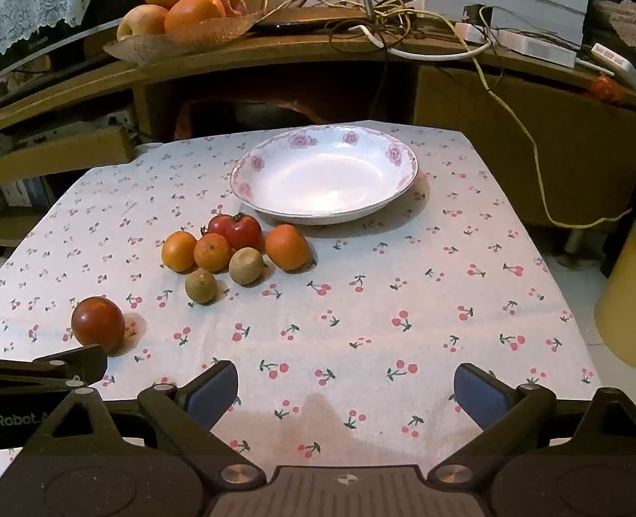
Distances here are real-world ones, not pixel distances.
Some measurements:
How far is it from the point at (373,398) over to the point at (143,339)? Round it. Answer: The Euclidean distance from the point at (373,398) to the point at (143,339) measures 17 centimetres.
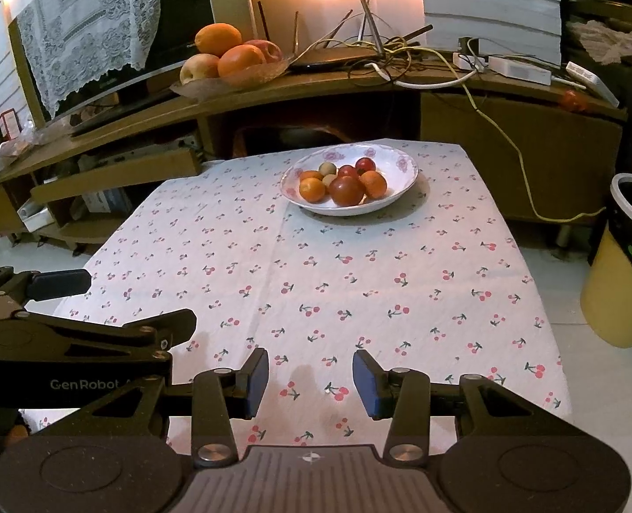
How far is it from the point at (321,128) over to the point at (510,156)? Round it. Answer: The Euclidean distance from the point at (321,128) to the point at (510,156) measures 36 centimetres.
